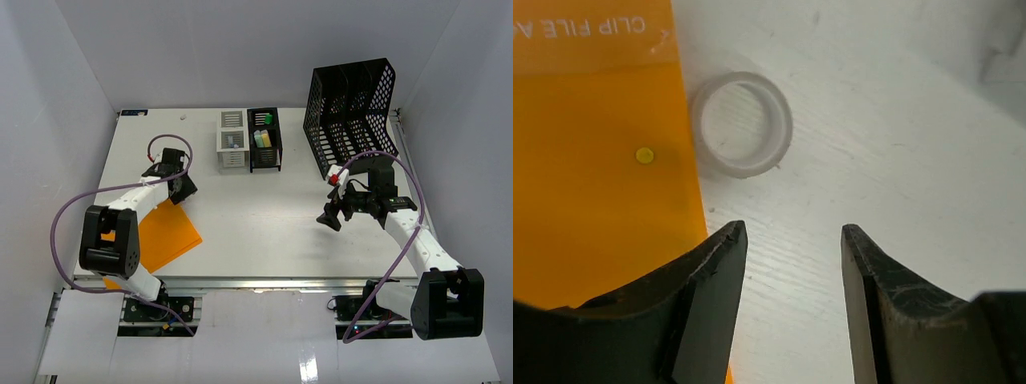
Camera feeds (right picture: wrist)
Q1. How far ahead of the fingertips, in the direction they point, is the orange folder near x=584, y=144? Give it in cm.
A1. 4.0

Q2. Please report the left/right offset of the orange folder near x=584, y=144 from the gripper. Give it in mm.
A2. left by 92

